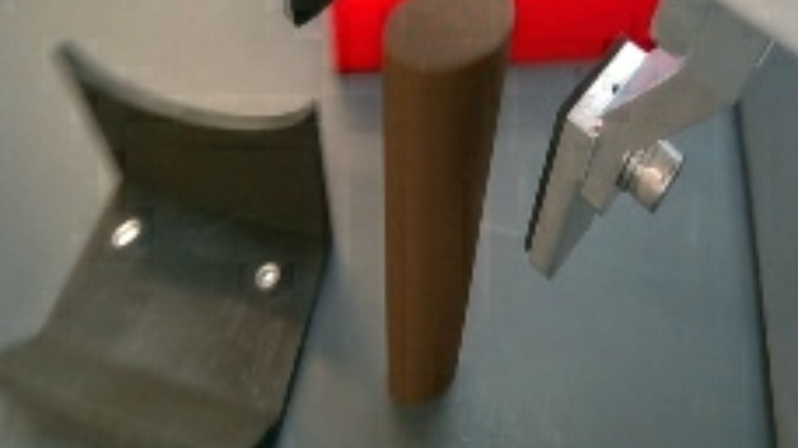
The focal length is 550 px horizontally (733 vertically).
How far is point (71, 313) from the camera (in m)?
0.256
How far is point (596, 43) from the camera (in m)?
0.331
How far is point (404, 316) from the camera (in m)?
0.200
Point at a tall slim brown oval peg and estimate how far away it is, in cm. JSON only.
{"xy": [449, 43], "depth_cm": 12.6}
